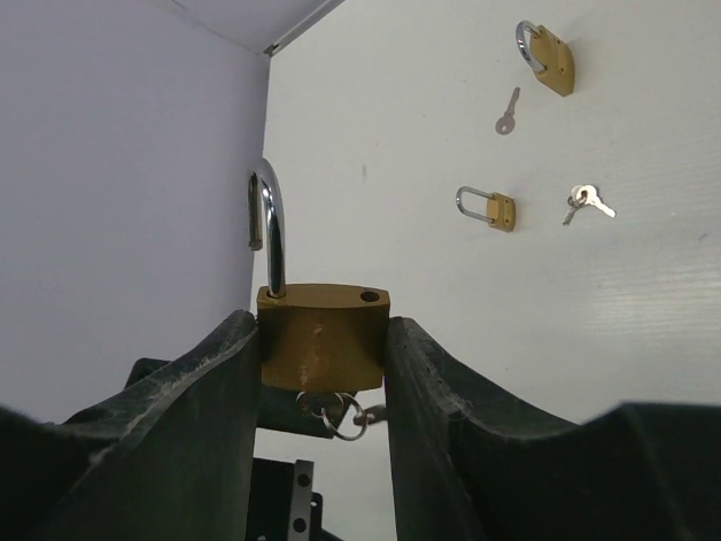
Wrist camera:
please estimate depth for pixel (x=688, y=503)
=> Around 3.1 cm.
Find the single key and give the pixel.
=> (x=508, y=118)
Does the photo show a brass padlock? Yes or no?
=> Yes.
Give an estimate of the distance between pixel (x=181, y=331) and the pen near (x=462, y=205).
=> I can't see the pen here.
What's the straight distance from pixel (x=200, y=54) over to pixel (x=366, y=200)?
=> Around 44.7 cm.
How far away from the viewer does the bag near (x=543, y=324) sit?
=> The camera can't see the bag from here.
